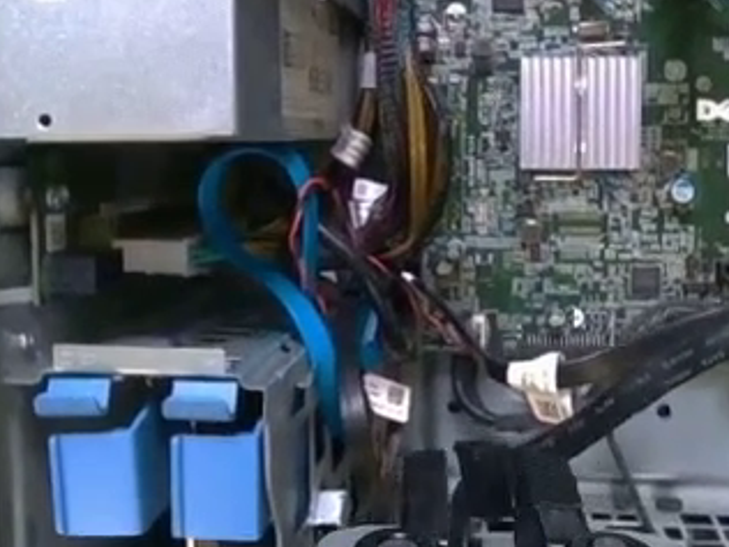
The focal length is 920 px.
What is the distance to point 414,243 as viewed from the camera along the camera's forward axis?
0.939 ft

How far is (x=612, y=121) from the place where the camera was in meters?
0.322

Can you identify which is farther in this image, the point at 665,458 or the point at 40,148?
the point at 665,458

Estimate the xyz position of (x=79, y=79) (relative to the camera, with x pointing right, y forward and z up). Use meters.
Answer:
(-0.065, 0.208, 0.044)

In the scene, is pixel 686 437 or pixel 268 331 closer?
pixel 268 331

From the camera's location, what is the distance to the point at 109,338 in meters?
0.244

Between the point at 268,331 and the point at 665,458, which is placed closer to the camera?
the point at 268,331

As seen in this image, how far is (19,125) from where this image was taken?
0.212 metres

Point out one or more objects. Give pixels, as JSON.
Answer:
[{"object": "blue wire", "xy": [303, 315]}, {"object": "flat black wire", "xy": [686, 345]}]

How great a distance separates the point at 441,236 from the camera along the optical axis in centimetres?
34.5

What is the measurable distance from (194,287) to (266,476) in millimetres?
84

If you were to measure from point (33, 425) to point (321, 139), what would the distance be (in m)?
0.127

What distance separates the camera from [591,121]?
0.323 metres

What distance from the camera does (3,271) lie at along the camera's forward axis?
233mm

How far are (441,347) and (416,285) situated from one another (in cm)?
4.5

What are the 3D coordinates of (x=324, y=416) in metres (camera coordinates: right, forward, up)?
(-0.011, 0.269, -0.041)

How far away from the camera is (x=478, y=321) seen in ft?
1.123

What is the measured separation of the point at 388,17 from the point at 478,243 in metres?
0.109
